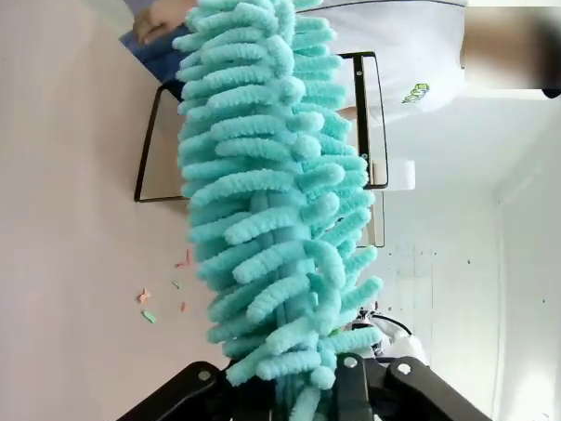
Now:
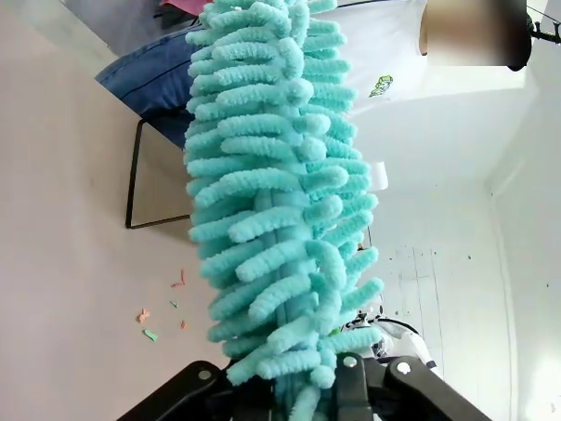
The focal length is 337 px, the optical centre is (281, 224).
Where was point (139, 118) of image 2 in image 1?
[159, 84]
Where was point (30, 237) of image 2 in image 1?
[28, 205]
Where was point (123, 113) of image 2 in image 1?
[142, 76]
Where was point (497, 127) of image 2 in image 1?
[512, 135]
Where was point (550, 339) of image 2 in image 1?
[539, 353]
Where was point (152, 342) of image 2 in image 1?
[151, 324]
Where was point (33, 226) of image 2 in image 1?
[33, 193]
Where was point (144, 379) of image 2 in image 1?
[139, 364]
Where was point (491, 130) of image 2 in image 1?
[506, 137]
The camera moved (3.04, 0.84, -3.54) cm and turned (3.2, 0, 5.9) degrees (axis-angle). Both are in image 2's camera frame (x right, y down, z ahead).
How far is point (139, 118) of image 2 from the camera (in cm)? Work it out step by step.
Match in image 1: (159, 84)
Lens distortion: too large to triangulate
Depth by eye ≈ 56.8 cm
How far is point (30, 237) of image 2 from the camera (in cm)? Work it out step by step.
Match in image 1: (28, 205)
Lens distortion: too large to triangulate
Depth by eye ≈ 33.0 cm
